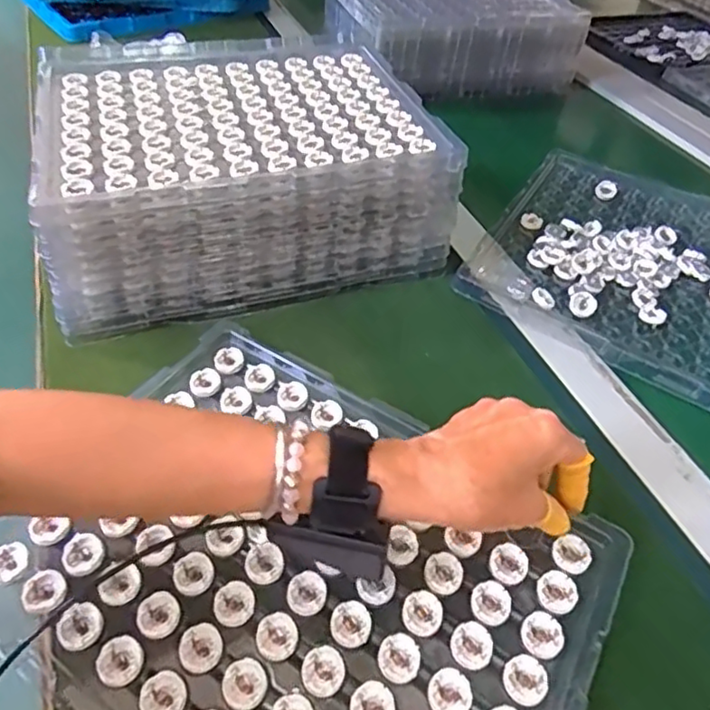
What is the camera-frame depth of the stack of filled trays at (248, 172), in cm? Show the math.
Edges: (29, 188), (461, 188)
True span across the view ≈ 42.6 cm
Span in the image = 461 − 29 = 432 px
Focal length ≈ 630 px
Distance = focal length × true span ÷ span in the image = 630 × 42.6 ÷ 432 = 62.1 cm
